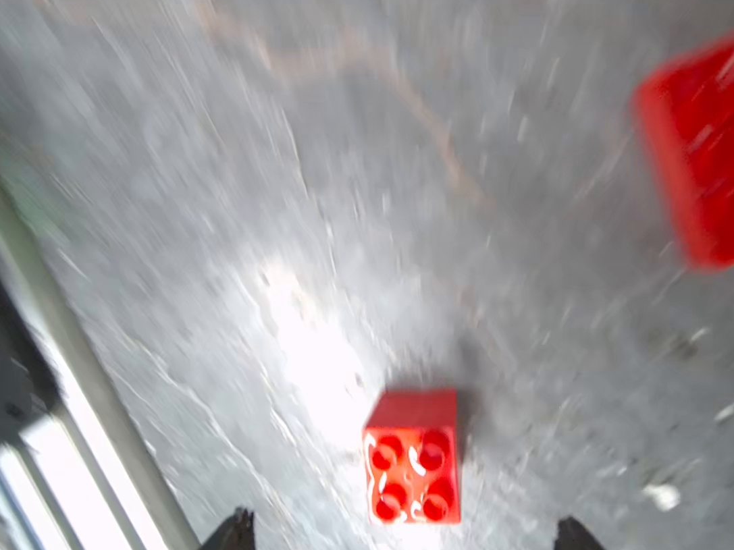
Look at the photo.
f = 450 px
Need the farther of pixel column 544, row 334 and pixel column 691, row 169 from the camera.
Pixel column 544, row 334.
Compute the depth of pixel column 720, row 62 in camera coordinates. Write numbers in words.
Thirteen centimetres.
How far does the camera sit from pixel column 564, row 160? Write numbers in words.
Seventeen centimetres.
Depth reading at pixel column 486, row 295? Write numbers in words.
Eighteen centimetres.
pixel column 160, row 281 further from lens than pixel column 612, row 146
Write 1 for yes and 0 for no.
1
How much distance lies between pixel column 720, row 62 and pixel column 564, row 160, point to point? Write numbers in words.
Five centimetres.
